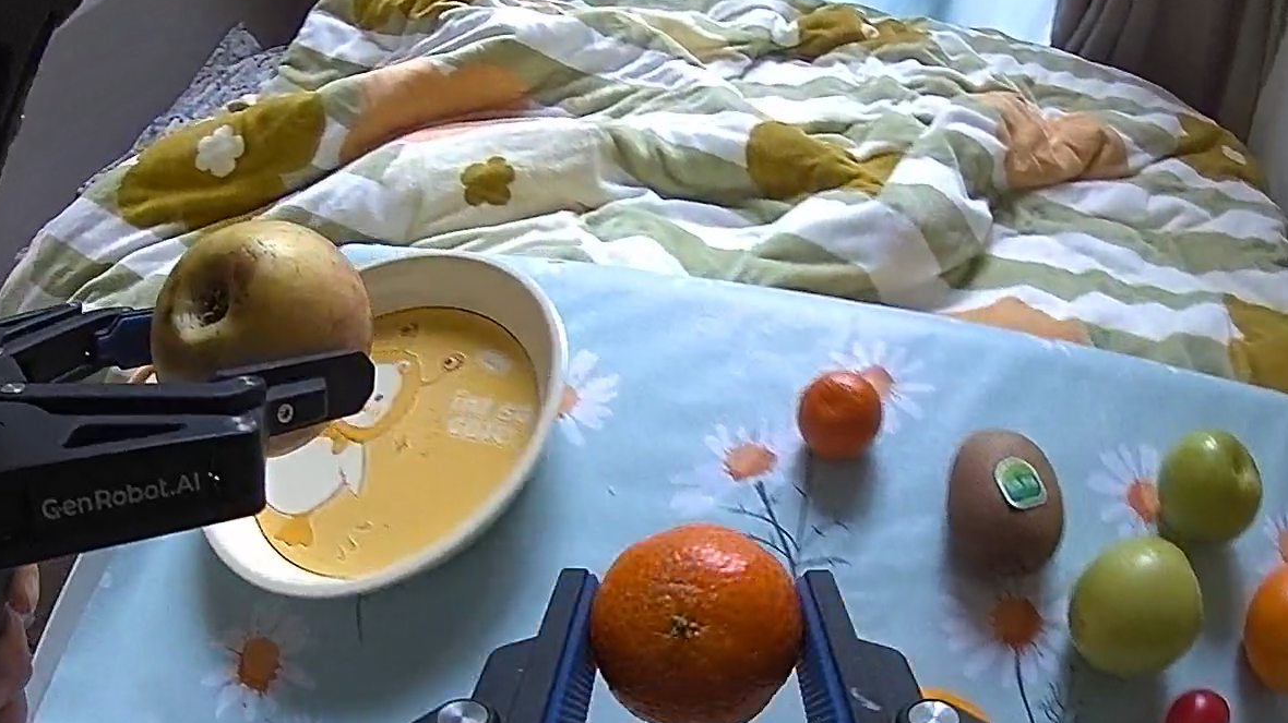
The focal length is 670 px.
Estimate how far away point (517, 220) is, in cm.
71.6
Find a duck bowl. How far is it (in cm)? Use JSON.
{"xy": [430, 276], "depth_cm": 34.5}
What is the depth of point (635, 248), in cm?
62.3
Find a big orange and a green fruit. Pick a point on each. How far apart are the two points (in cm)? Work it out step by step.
Big orange: pixel (698, 625), depth ≈ 10.1 cm
Green fruit: pixel (1134, 601), depth ≈ 19.4 cm
Offset across the image ≈ 16.0 cm
Depth offset = 19.4 - 10.1 = 9.3 cm
Total distance = √(offset across the image² + depth offset²) = √(16.0² + 9.3²) = 18.5 cm
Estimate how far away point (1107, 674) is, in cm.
22.0
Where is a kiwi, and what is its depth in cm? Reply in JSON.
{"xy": [1006, 503], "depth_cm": 23.2}
